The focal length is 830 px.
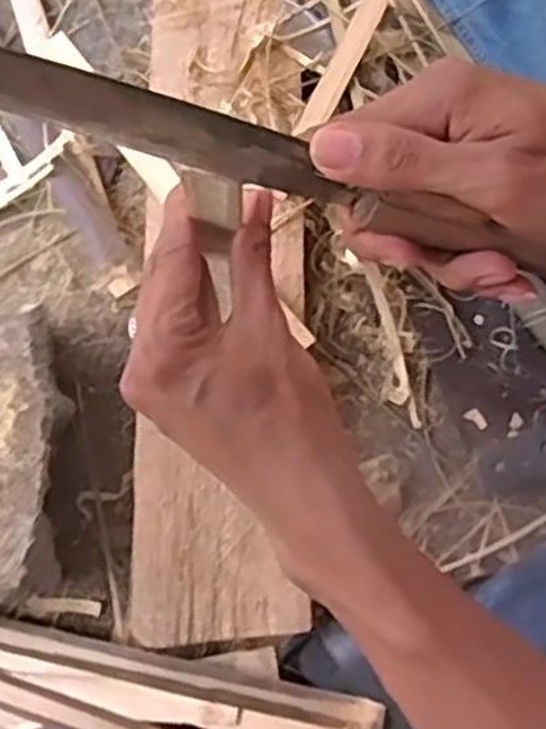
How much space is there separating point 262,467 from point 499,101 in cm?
17.1

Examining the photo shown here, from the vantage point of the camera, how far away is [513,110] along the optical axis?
10.32 inches

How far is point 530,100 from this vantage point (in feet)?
0.861

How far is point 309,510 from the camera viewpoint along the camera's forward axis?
1.136 feet

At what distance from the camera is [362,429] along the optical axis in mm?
686

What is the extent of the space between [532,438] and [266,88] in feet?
1.135

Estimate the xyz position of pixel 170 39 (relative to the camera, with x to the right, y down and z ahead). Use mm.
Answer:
(-87, -275, 678)

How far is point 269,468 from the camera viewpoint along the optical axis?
350 millimetres

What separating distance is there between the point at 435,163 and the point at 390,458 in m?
0.435

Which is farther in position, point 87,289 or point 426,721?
point 87,289

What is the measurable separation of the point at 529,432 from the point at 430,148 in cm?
42.5

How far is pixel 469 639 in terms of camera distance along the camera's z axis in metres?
0.333

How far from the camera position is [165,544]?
25.45 inches

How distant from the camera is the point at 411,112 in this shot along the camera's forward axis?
10.82 inches

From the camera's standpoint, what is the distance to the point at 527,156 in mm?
261

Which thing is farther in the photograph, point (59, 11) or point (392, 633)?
point (59, 11)

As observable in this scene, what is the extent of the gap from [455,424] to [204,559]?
0.209m

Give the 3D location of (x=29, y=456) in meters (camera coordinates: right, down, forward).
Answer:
(-0.164, 0.055, 0.627)

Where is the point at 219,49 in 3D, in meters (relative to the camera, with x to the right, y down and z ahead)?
(-0.045, -0.262, 0.663)

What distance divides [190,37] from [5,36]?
0.631 feet
